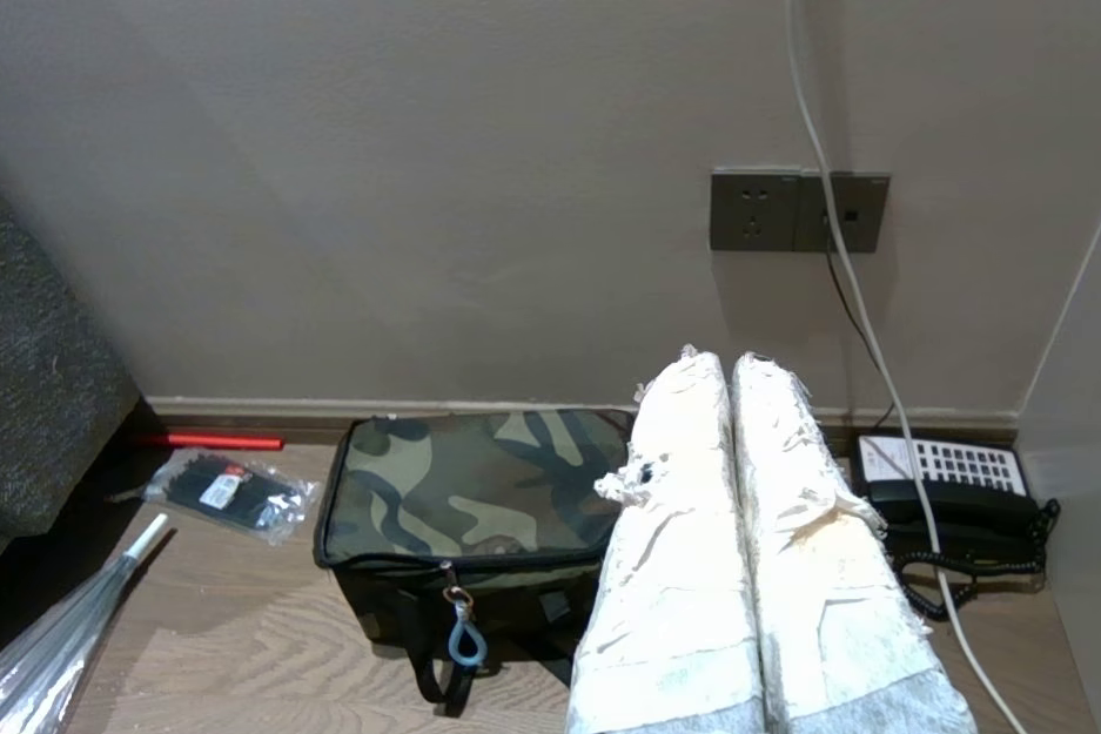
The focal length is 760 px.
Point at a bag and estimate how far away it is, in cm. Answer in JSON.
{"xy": [462, 536], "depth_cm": 74.7}
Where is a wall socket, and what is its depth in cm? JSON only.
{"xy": [765, 201], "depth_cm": 77.7}
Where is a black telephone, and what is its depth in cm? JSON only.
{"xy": [994, 524], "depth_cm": 89.8}
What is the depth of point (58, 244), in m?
0.851
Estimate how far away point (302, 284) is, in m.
0.880
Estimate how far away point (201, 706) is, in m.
0.817
